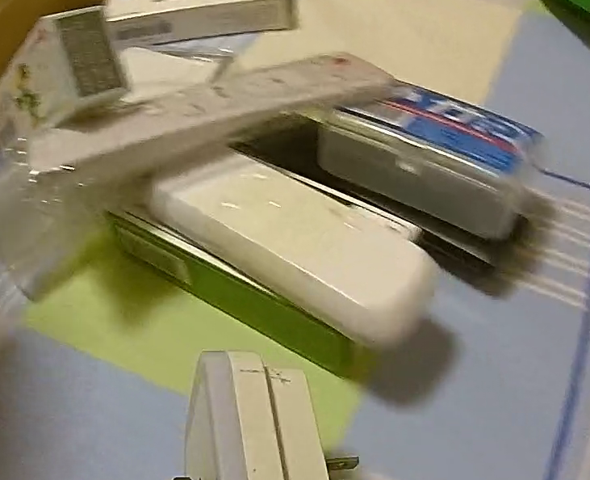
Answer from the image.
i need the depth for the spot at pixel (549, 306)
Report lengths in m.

0.233 meters.

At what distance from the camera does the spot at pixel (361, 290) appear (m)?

0.189 meters.

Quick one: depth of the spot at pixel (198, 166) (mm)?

225 millimeters.

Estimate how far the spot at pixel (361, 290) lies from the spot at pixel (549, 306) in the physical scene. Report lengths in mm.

95 millimeters.

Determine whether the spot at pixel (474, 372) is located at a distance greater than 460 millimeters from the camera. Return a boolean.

False

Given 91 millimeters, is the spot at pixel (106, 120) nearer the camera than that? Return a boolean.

False

